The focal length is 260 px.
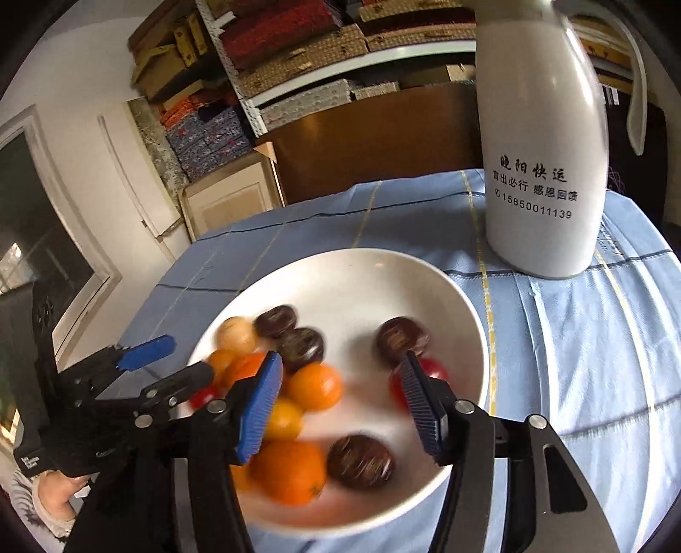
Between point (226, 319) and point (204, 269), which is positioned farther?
point (204, 269)

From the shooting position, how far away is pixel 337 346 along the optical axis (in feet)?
0.739

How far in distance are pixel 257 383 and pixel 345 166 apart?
3.388ft

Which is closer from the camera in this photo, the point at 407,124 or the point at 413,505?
the point at 413,505

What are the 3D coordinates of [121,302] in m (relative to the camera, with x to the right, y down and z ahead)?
(-1.083, 0.060, 0.946)

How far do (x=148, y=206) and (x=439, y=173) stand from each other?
1.399m

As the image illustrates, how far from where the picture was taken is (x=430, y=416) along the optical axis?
68mm

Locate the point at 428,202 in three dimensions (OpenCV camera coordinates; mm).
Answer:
(126, -128, 356)

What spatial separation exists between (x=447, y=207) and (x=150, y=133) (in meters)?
1.574

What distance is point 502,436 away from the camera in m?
0.059

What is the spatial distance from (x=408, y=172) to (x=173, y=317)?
925 millimetres

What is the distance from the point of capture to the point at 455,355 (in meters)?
0.170

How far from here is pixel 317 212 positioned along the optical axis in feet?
1.453

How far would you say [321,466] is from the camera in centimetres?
12.6

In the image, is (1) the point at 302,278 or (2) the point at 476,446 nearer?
(2) the point at 476,446

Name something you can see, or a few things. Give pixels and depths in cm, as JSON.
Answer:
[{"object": "tall white thermos jug", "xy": [541, 141], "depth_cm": 13.2}, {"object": "white bowl", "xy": [362, 272], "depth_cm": 26.4}]

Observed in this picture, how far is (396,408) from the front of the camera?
0.168 metres

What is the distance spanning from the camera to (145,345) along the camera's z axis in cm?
17.7
